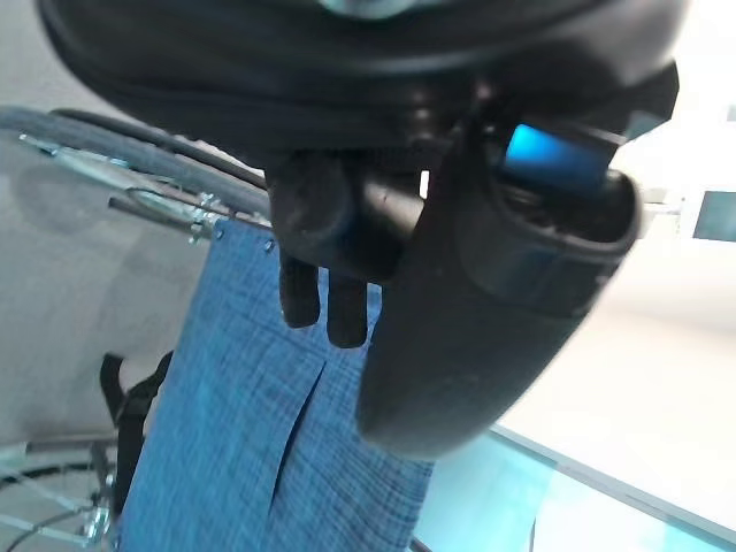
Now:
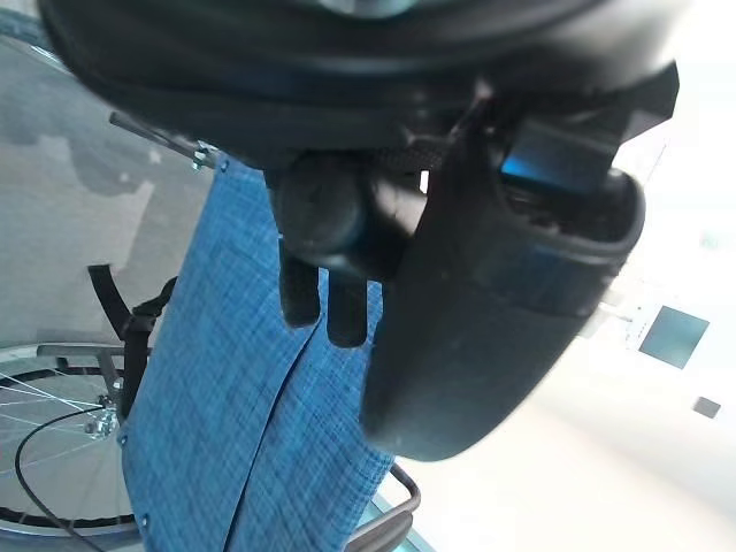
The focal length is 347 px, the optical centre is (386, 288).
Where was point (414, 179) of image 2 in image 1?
on the gripper
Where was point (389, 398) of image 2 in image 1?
on the gripper
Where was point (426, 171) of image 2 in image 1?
on the gripper
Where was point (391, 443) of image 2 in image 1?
on the gripper
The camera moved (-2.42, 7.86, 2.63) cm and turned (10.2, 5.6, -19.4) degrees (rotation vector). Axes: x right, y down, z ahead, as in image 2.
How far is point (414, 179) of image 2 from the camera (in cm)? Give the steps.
In image 1: it moves with the camera, so can't triangulate
Estimated depth ≈ 7.0 cm
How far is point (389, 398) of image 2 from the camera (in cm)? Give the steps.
In image 1: it moves with the camera, so can't triangulate
Estimated depth ≈ 6.4 cm
